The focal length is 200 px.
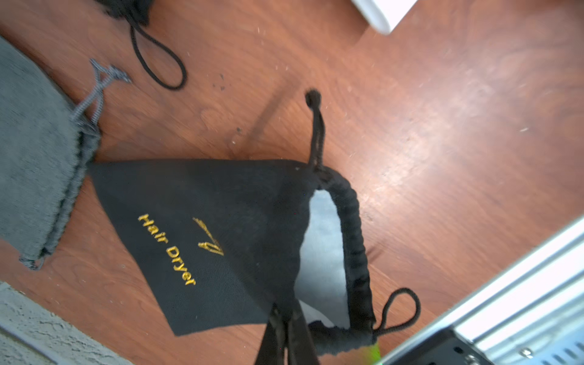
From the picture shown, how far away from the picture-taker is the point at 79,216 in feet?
0.77

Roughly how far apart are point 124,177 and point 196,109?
0.323 feet

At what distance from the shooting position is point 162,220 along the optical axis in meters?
0.21

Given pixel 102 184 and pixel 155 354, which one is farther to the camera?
pixel 155 354

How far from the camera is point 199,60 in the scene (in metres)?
0.17

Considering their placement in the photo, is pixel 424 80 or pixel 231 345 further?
pixel 231 345

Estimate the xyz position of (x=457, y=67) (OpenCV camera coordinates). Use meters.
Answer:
(0.123, -0.082, 0.148)

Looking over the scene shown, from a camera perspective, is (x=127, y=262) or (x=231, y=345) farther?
(x=231, y=345)

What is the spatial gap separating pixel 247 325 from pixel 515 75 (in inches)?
12.99

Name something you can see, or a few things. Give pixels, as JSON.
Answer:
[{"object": "open pouch", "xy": [221, 240]}]

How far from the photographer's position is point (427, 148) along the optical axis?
167mm

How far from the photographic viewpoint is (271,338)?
0.228 ft

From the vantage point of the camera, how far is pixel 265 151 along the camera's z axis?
183 mm

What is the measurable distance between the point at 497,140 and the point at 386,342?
0.713 feet

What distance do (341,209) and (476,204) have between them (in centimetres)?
11.6

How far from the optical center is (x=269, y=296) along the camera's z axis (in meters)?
0.10

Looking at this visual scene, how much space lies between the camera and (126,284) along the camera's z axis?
0.850 ft

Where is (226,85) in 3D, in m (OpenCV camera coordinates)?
(-0.050, -0.080, 0.170)
